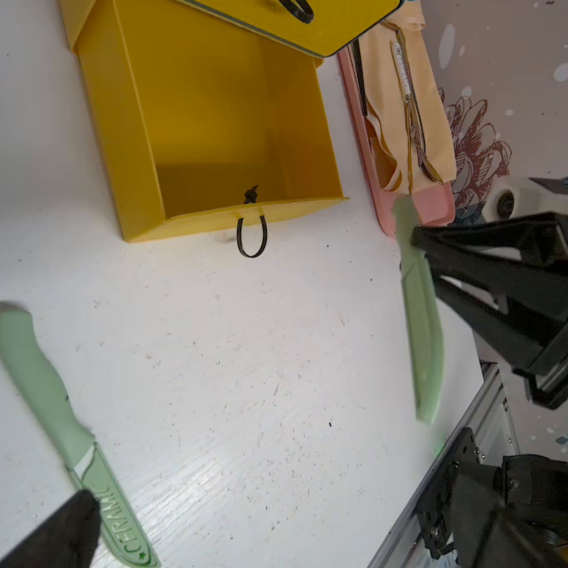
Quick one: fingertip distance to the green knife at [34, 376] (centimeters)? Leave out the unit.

17.3

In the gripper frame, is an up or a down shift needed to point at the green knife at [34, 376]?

down

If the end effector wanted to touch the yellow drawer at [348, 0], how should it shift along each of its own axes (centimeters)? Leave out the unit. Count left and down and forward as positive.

[-4.8, -13.8, +24.4]

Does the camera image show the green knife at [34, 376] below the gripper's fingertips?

no

